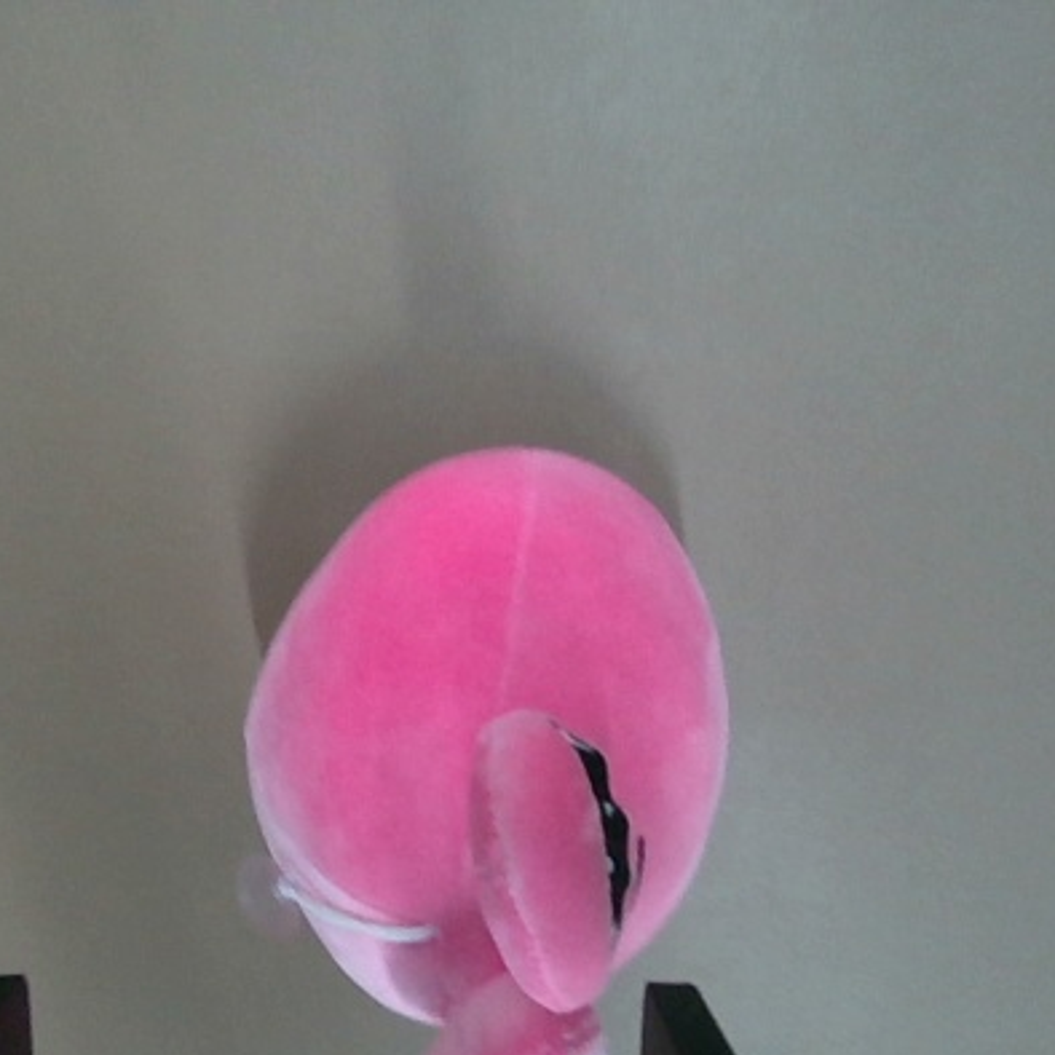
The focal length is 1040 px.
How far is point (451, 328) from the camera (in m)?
0.336
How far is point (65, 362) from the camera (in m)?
0.359
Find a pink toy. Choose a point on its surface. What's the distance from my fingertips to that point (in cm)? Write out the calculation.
Where the fingertips would meet: at (338, 1046), depth ≈ 16.4 cm
Pink toy: at (518, 614), depth ≈ 26.7 cm
Ahead = object depth - fingertip depth = 26.7 - 16.4 = 10.3 cm
Right of the fingertips ≈ 4.0 cm
Down from the fingertips ≈ -7.2 cm
Total distance = √(ahead² + right² + down²) = √(10.3² + 4.0² + (-7.2)²) = 13.2 cm
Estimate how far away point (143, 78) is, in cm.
32.2
